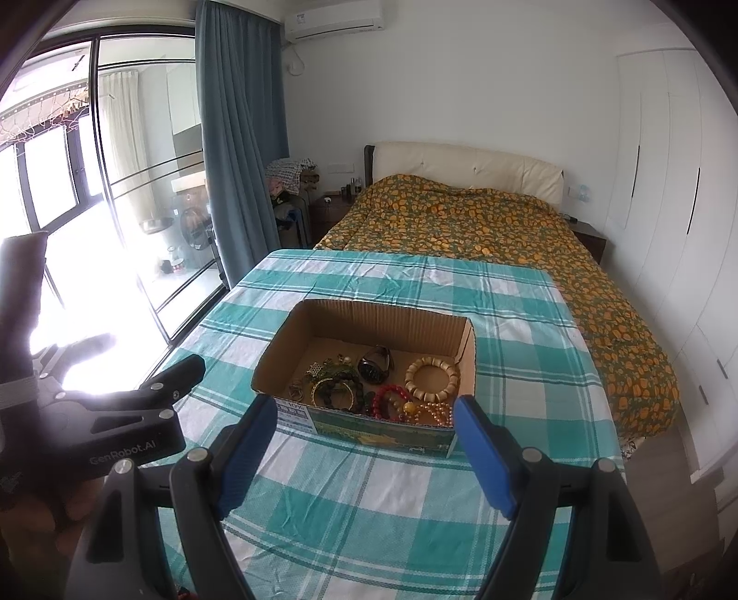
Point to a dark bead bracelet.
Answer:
(335, 389)

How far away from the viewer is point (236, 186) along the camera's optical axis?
5.305 ft

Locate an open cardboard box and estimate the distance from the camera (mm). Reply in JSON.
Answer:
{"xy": [277, 356], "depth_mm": 438}

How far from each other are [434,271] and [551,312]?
0.326 m

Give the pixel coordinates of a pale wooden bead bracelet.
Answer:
(432,378)

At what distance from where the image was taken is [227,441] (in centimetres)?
9.0

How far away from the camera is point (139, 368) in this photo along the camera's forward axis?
1.462 metres

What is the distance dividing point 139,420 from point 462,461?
37.1 centimetres

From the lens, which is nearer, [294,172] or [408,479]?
[408,479]

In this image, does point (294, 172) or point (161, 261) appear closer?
point (294, 172)

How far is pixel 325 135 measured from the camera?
2223mm

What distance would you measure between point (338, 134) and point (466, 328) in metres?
2.489

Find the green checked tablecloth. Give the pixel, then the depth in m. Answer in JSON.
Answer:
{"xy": [520, 365], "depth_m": 0.458}

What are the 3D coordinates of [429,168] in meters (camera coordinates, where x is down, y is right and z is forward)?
(-1.230, 0.538, 2.042)

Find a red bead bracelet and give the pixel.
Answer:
(393, 400)

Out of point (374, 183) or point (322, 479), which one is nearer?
point (322, 479)

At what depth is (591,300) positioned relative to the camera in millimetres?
1047

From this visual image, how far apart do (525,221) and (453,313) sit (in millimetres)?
1724

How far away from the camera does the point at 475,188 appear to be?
200.8cm

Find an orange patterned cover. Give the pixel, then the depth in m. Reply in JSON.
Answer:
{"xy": [474, 221], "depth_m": 1.823}

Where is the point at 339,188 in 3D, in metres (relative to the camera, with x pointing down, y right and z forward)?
(-1.258, -0.232, 2.523)

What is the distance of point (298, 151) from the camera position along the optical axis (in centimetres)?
237.8

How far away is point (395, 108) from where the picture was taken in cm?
192.4
